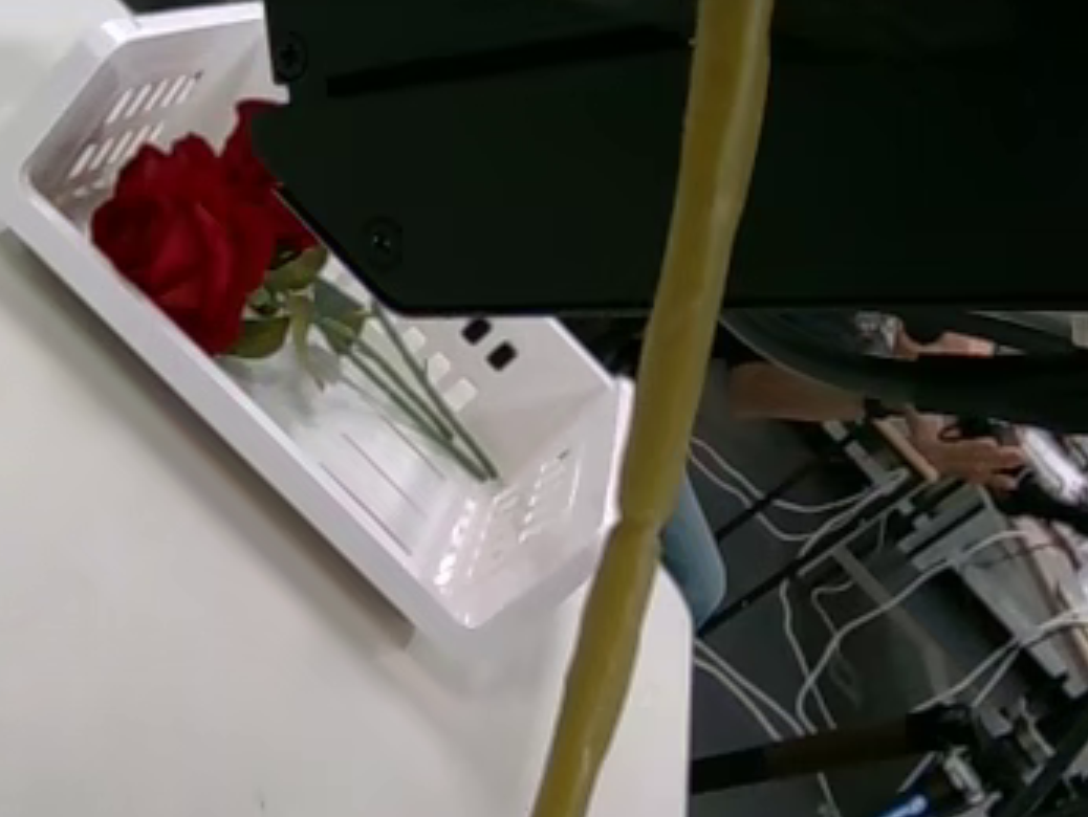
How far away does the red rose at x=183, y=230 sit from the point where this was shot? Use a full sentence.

Looking through the camera, the red rose at x=183, y=230 is about 24.2 in away.

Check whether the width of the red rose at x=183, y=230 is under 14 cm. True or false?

True.

